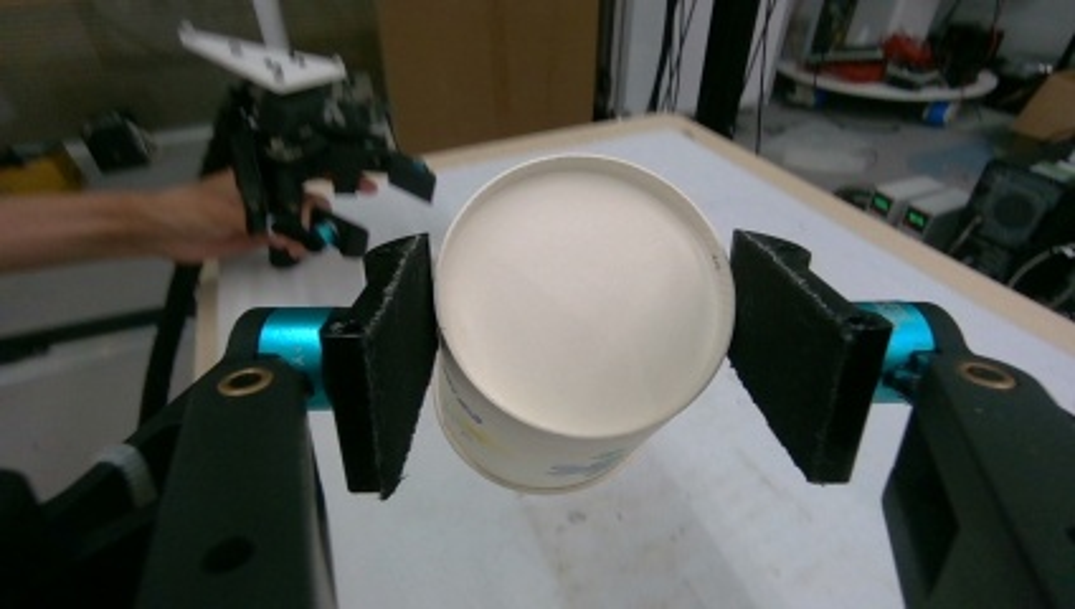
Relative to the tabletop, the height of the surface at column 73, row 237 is 5.9 cm.
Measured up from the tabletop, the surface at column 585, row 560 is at 0.0 cm.
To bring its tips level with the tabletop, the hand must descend 17.1 cm.
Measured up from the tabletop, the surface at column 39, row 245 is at 5.9 cm.
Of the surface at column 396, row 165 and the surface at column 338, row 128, the surface at column 396, row 165 is lower.
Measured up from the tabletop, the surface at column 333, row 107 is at 12.3 cm.
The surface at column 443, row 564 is 0.0 cm above the tabletop.
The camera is 24.5 cm above the tabletop.
